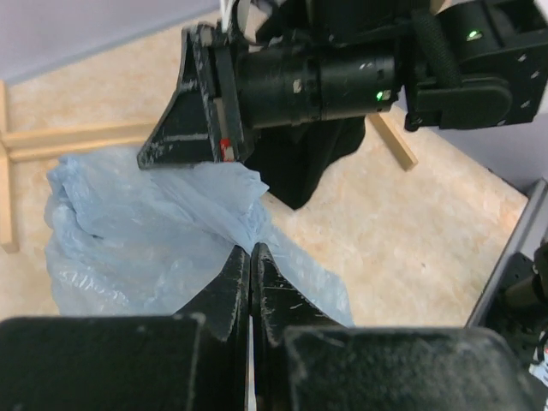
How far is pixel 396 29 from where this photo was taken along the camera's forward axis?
8.72 inches

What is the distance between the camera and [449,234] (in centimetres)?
58.7

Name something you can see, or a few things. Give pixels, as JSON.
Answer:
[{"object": "film", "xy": [133, 231]}]

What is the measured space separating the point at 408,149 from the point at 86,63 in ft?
1.846

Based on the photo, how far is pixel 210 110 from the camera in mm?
260

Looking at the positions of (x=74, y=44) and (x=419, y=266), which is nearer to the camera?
(x=419, y=266)

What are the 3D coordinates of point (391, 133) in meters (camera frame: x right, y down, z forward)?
(0.206, -0.127, 0.662)

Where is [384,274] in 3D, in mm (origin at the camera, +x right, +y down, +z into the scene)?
(151, 94, 515)

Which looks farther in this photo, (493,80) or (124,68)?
(124,68)

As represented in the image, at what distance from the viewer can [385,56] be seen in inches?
9.39

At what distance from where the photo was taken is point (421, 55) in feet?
0.743

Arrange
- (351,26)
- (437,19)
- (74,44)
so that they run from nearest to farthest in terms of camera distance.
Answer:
1. (351,26)
2. (437,19)
3. (74,44)

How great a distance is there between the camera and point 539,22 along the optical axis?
0.220 meters

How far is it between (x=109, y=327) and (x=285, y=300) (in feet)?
0.194

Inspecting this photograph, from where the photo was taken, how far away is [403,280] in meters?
0.517

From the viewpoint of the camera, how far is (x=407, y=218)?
0.583 m

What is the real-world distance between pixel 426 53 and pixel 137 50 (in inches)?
22.38

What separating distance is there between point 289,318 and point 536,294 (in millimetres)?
519
